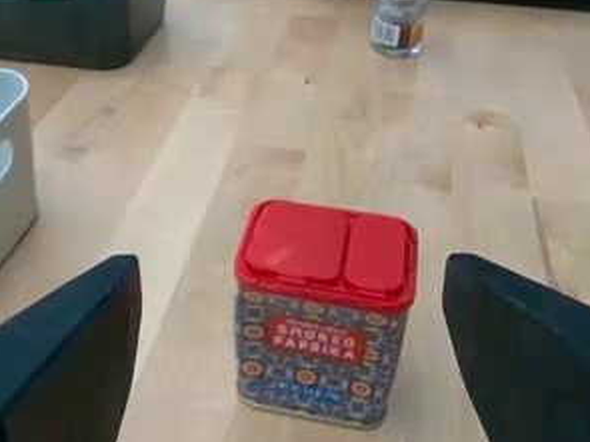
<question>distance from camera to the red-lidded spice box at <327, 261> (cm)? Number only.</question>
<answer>23.4</answer>
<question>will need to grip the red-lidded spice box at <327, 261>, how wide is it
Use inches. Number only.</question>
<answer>2.4</answer>
